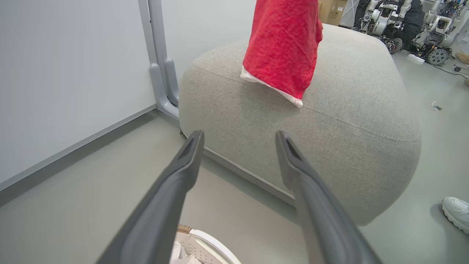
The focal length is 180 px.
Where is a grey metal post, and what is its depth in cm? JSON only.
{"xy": [157, 62], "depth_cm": 64.7}
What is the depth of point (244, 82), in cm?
37.8
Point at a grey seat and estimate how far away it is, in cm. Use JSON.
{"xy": [348, 110], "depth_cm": 31.7}
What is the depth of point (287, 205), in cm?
51.6
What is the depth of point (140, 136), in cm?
66.6
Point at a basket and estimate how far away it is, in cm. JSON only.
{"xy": [205, 247], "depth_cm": 30.2}
